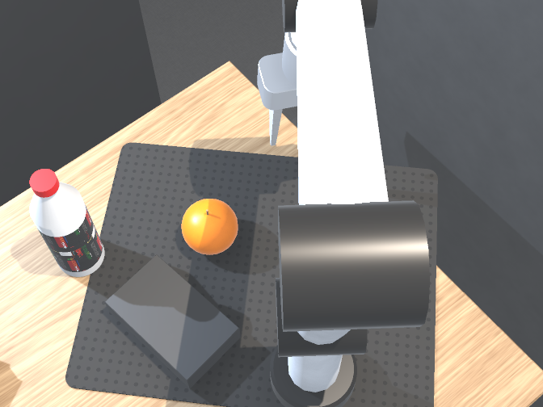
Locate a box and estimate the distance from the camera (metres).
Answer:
(173, 320), 0.964 metres

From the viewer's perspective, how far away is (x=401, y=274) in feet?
1.50

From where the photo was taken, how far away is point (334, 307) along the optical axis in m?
0.46

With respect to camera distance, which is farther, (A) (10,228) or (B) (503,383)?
(A) (10,228)

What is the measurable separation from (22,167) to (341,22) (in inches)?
40.60

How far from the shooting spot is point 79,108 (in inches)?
59.82

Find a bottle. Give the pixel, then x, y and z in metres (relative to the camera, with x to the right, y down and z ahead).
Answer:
[65,224], at (-0.238, 0.025, 0.913)

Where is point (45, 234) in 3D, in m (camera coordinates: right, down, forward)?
(-0.265, 0.037, 0.931)

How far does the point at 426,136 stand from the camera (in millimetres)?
1467

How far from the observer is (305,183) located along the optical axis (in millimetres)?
530

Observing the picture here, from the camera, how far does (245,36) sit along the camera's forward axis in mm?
2367

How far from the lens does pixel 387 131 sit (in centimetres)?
157.4

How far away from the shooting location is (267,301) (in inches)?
39.82

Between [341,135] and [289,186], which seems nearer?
[341,135]

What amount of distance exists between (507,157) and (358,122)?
810 millimetres

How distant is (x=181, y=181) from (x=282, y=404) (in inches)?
13.34

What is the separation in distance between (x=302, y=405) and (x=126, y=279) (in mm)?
285

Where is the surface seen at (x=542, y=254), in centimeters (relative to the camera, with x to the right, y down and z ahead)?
(46.5, 8.8, 138.5)

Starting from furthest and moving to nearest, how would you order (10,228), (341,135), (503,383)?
(10,228)
(503,383)
(341,135)
